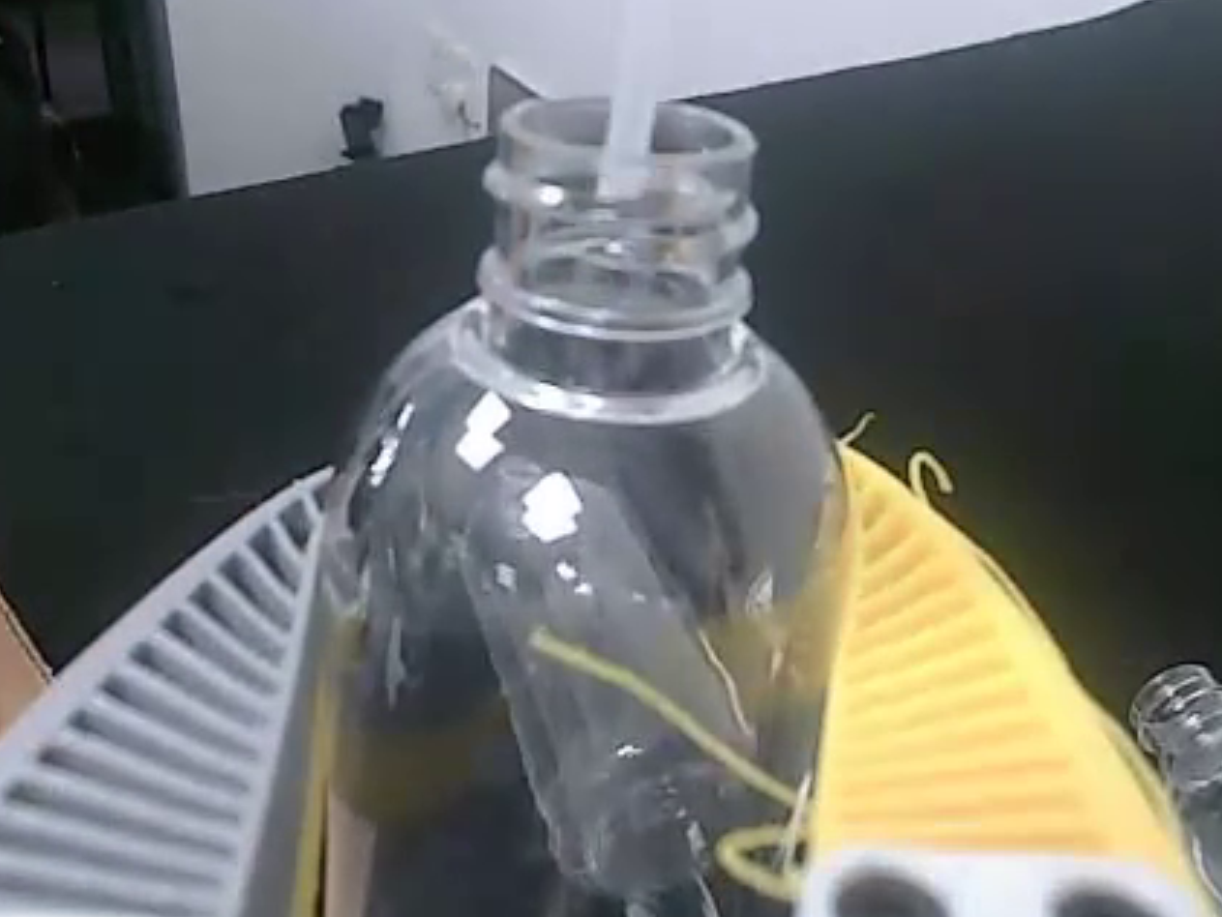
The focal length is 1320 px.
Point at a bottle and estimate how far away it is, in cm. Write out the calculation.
Location: (587, 503)
Edges: (326, 557), (840, 557)
Size in pixels = 840 - 326 = 514 px
Physical size ≈ 4.1 cm
Distance from the camera = focal length × physical size / size in pixels = 1320 × 4.1 / 514 = 10.5 cm
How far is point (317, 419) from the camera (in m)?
0.398
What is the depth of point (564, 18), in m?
1.229
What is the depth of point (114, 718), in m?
0.091
